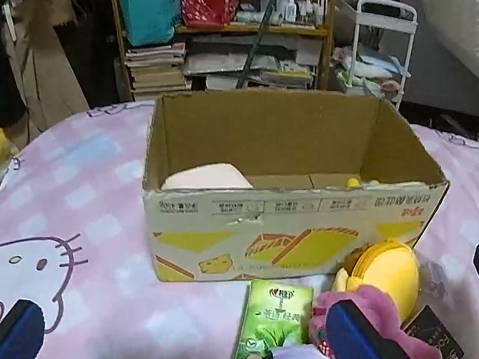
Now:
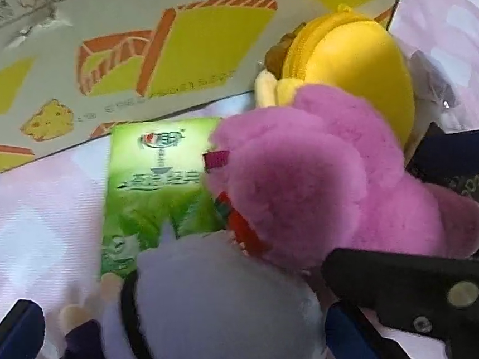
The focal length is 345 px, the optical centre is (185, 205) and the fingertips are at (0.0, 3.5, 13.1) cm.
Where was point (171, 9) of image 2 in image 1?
[309, 229]
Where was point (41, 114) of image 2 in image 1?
[215, 259]
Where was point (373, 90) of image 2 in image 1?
[395, 287]
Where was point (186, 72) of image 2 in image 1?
[300, 259]
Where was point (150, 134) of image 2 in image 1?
[276, 289]
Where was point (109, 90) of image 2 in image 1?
[258, 258]
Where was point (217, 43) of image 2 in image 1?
[322, 248]
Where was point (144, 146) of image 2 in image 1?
[272, 295]
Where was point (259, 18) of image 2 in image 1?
[347, 239]
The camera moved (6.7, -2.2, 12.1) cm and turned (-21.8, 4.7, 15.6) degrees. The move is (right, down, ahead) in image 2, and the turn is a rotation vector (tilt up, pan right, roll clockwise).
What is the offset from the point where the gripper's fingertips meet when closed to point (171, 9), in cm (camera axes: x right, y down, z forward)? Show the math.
Match in image 1: (309, 229)
Lens distortion: too large to triangulate
Depth ≈ 11.7 cm
Right of the camera ≈ -0.5 cm
Down from the camera ≈ -7.5 cm
Offset = (right, down, depth) - fingertips = (-0.5, -7.5, 11.7) - (0.0, 3.5, 13.1) = (-0.5, -11.0, -1.4) cm
Between the fingers? no
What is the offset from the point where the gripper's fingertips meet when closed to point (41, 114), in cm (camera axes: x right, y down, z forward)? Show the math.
Match in image 1: (215, 259)
Lens distortion: too large to triangulate
Depth ≈ 14.9 cm
Right of the camera ≈ -6.8 cm
Down from the camera ≈ -4.3 cm
Offset = (right, down, depth) - fingertips = (-6.8, -4.3, 14.9) - (0.0, 3.5, 13.1) = (-6.8, -7.8, 1.8) cm
Between the fingers? no
